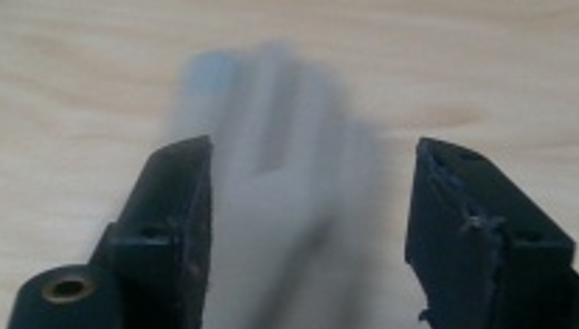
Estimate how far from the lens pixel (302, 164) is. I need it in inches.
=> ~7.5in
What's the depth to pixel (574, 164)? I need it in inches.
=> ~7.9in
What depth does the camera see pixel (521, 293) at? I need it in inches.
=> ~3.0in
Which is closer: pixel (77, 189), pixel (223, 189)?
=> pixel (223, 189)
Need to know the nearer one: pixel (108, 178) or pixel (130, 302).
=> pixel (130, 302)
